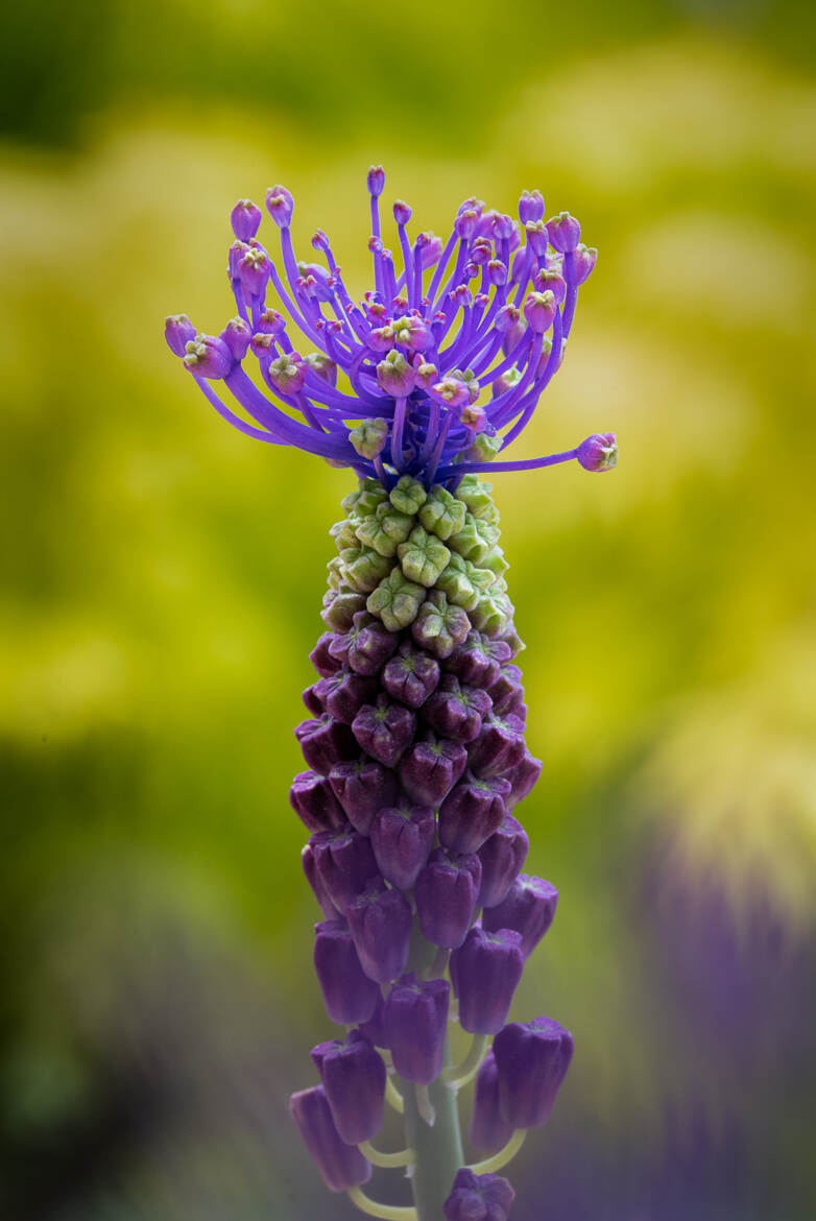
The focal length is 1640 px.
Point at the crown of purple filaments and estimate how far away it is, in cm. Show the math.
Pixel: (400, 339)
Endpoints: (180, 354), (568, 329)
Size in the image = sqrt((568 - 180)**2 + (354 - 329)**2) = 389 px
Real size ~ 2.8 cm
Depth = focal length * real size / size in the image = 1640 * 2.8 / 389 = 11.8 cm
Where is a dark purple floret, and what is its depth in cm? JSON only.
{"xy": [352, 1085], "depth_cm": 11.9}
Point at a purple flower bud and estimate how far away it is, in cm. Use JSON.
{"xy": [530, 1069], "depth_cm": 12.1}
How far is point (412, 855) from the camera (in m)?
0.115
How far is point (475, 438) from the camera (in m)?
0.117
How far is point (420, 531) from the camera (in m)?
0.113
